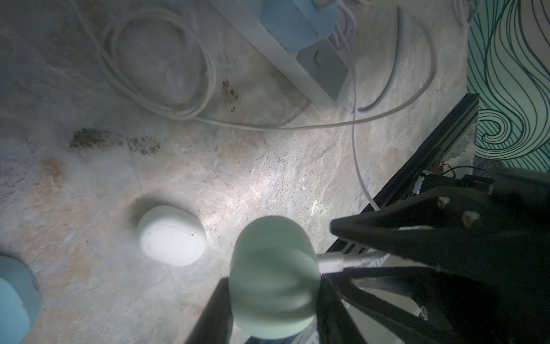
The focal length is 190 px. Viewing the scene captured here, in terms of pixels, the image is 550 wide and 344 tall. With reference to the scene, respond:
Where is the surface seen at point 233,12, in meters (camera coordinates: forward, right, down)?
(0.160, -0.031, -0.126)

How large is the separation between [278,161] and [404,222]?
14.1 centimetres

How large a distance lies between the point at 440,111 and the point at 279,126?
40.3 cm

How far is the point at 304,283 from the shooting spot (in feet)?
0.257

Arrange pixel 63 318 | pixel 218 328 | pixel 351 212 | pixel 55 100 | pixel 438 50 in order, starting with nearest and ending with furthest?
pixel 218 328, pixel 55 100, pixel 63 318, pixel 351 212, pixel 438 50

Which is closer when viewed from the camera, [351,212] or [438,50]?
[351,212]

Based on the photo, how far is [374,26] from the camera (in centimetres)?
26.5

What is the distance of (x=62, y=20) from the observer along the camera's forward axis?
12.7 cm

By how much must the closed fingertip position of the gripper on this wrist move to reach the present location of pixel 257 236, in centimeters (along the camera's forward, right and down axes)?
(-1.5, -0.6, -2.7)

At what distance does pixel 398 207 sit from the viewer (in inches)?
4.77

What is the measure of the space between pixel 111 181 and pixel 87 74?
0.074 meters

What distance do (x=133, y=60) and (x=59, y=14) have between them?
4.2 centimetres

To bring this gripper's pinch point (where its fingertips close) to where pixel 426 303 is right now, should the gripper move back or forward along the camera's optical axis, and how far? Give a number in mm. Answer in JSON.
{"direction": "forward", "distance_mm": 24}

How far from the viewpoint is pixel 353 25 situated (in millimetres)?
211

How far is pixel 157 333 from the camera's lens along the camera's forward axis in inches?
7.90

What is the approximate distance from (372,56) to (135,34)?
0.285 meters

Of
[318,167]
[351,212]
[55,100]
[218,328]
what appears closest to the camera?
[218,328]

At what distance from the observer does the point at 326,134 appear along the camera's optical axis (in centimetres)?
26.1

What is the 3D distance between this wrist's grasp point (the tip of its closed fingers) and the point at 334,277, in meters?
0.051

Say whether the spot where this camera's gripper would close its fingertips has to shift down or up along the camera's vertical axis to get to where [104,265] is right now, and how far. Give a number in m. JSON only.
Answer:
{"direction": "down", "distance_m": 0.022}

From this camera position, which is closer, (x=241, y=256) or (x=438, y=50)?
(x=241, y=256)

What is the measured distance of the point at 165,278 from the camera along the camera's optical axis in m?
0.193

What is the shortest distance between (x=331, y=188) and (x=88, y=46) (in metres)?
0.284

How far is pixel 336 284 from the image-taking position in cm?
11.9

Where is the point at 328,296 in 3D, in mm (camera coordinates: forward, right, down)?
(78, 23, 46)

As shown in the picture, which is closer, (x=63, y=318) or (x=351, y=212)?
(x=63, y=318)

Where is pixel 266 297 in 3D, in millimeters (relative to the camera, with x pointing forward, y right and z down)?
(77, -2, 46)
